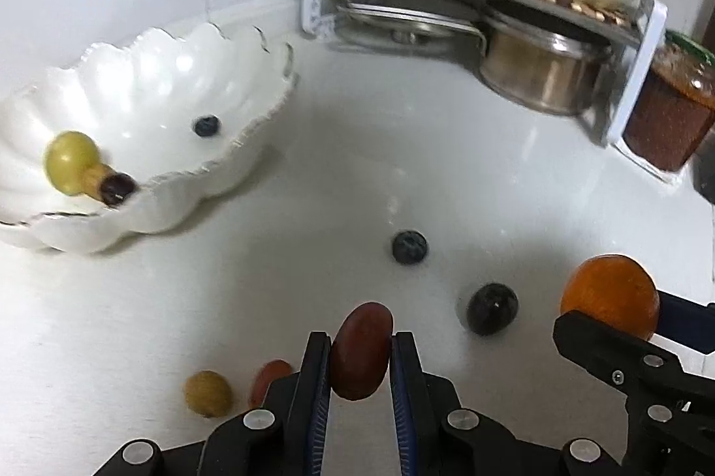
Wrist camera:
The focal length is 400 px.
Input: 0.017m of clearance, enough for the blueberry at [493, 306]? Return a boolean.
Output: false
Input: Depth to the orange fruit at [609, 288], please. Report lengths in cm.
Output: 13.1cm
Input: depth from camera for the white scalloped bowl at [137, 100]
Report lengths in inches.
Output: 13.4in
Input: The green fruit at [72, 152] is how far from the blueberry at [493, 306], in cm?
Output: 29.8cm
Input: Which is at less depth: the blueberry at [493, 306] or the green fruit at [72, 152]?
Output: the blueberry
